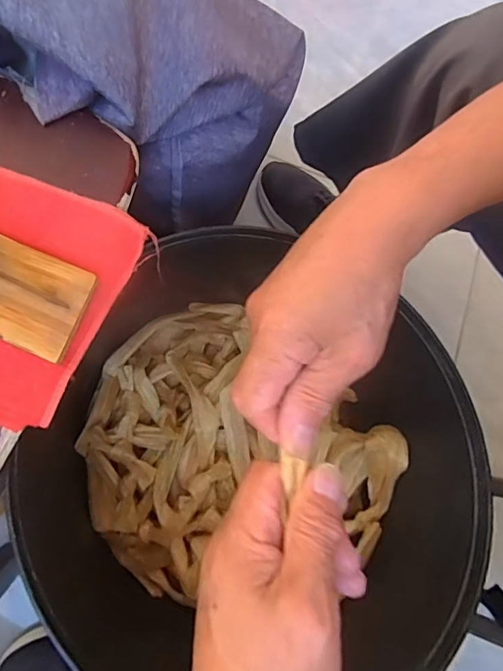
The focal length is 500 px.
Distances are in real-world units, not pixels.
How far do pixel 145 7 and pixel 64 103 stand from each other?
10.1 cm

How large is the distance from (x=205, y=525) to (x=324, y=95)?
2.374 ft

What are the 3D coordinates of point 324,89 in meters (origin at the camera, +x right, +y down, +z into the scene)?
(0.136, -0.458, 0.872)

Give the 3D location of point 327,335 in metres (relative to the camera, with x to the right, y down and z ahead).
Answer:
(0.036, -0.005, 0.267)

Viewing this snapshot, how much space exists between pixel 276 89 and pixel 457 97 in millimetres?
179

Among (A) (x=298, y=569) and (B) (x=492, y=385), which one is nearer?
(A) (x=298, y=569)

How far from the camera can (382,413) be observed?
512 millimetres

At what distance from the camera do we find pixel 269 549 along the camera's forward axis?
26.4 centimetres

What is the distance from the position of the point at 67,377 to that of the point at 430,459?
33.2cm

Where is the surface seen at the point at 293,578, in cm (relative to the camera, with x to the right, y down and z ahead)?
(1.4, 9.8, 25.3)

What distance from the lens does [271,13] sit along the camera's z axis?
1.412 ft

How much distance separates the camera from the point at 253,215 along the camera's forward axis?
0.83 m

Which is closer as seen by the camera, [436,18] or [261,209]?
[261,209]

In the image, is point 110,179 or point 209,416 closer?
point 110,179

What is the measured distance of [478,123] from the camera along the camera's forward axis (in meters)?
0.28

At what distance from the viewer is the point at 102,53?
11.85 inches

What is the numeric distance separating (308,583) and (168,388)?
349 mm

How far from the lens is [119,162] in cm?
34.4

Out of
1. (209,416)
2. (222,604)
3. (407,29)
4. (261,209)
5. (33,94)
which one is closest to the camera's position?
(222,604)

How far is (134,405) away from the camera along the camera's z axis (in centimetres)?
54.6

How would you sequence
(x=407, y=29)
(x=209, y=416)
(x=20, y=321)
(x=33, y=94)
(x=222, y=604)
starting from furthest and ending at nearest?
(x=407, y=29) → (x=209, y=416) → (x=33, y=94) → (x=20, y=321) → (x=222, y=604)

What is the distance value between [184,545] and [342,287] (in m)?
0.36

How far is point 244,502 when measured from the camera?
275 millimetres
